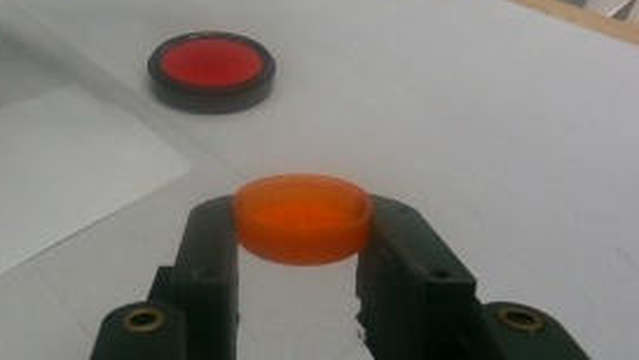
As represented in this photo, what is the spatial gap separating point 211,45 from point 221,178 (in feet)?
0.341

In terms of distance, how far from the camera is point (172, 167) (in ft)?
0.728

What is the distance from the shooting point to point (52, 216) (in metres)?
0.191

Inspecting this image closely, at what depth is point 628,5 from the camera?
1975 mm

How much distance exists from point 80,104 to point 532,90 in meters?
0.252

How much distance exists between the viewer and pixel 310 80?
29.4 centimetres

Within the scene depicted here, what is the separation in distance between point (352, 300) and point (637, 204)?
146 millimetres

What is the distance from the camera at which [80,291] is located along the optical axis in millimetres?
166

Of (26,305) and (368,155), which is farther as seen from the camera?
(368,155)

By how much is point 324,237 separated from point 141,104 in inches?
7.76

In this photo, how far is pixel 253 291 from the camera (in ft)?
0.581

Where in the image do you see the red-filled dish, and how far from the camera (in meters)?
(211, 71), 0.266 meters

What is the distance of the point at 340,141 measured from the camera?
253 millimetres

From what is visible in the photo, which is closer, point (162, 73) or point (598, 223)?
point (598, 223)

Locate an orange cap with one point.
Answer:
(303, 216)

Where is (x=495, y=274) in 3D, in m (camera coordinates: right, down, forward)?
(0.065, 0.036, 0.199)

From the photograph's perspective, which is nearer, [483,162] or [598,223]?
[598,223]

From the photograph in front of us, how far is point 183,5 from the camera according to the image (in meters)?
0.353

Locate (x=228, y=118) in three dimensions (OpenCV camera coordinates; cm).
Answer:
(-4.7, -3.1, 25.7)
